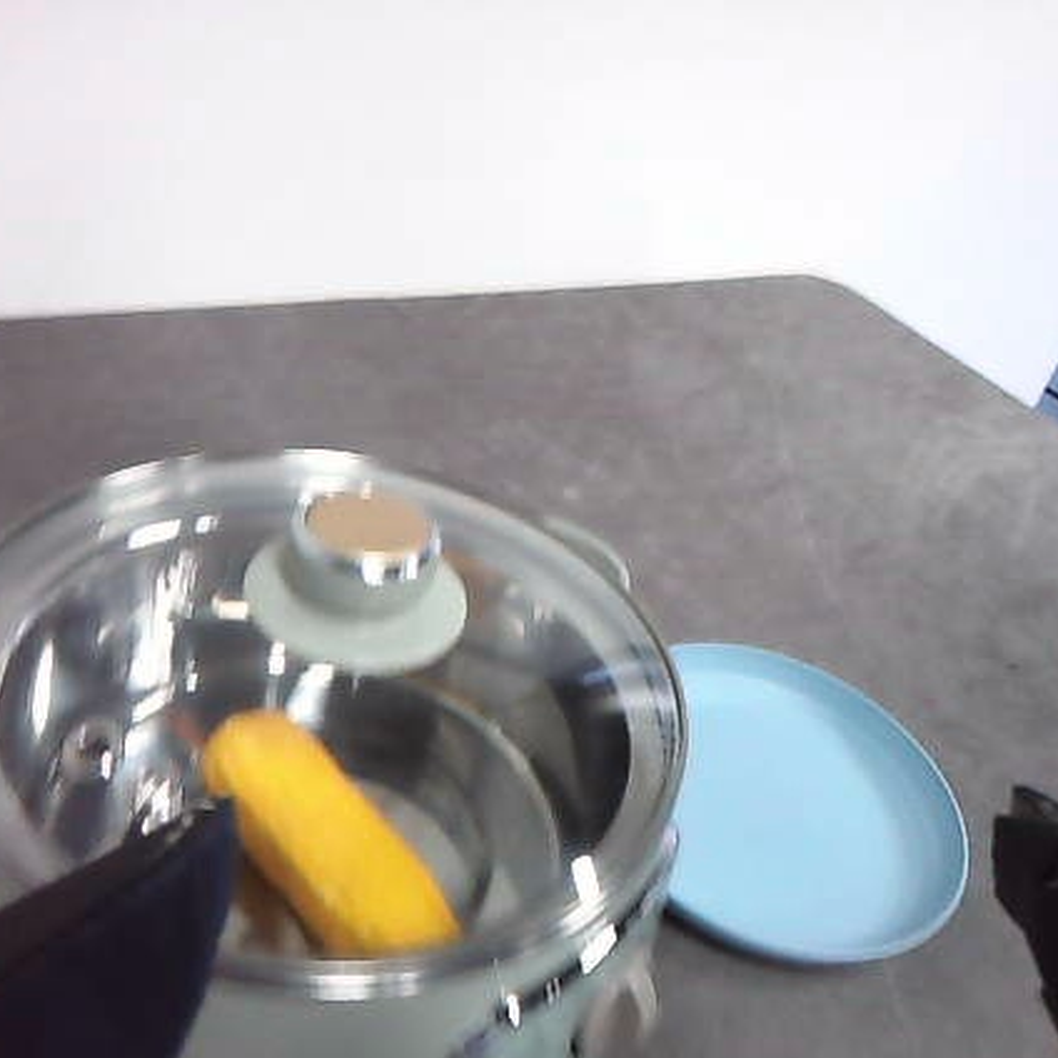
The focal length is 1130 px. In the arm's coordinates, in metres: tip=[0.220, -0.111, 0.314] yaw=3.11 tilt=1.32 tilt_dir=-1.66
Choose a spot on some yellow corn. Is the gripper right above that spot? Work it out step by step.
Yellow corn: at (325, 837)
Where the gripper would land: below the image
Gap right in the image ≈ -0.055 m
Gap up in the image ≈ 0.183 m
Image right, in the arm's axes = (cos(yaw), sin(yaw)) = (cos(3.11), sin(3.11)) = (-1.000, 0.032)
Image up, in the arm's axes = (-sin(yaw), cos(yaw)) = (-0.032, -1.000)
Move = gap right × image right + gap up × image up = -0.055 × (-1.000, 0.032) + 0.183 × (-0.032, -1.000) = (0.049, -0.185) m
Goal = tip + move = (0.220, -0.111) + (0.049, -0.185) = (0.269, -0.296) m
Length of the move = √(0.049² + (-0.185)²) = 0.191 m
Lined up (within 0.02 m)? 0.191 ≥ 0.02, so no
